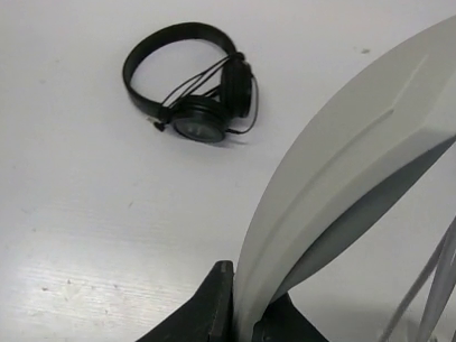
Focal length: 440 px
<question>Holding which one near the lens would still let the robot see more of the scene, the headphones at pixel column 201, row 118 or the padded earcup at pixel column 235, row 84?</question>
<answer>The padded earcup</answer>
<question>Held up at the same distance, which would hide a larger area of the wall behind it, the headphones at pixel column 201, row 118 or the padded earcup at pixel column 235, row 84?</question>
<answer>The headphones</answer>
